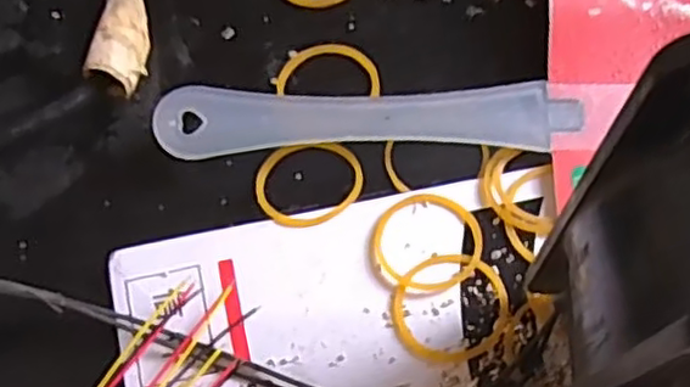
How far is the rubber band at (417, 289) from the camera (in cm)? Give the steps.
Endpoints: (389, 311), (513, 311)
Physical size ≈ 3.4 cm
Apparent size = 513 − 389 = 124 px
Focal length ≈ 770 px
Depth = focal length × physical size / apparent size = 770 × 3.4 / 124 = 21.1 cm
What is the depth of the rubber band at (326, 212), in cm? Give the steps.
Endpoints: (253, 184), (365, 184)
Physical size ≈ 3.2 cm
Apparent size = 365 − 253 = 112 px
Depth = focal length × physical size / apparent size = 770 × 3.2 / 112 = 22.0 cm
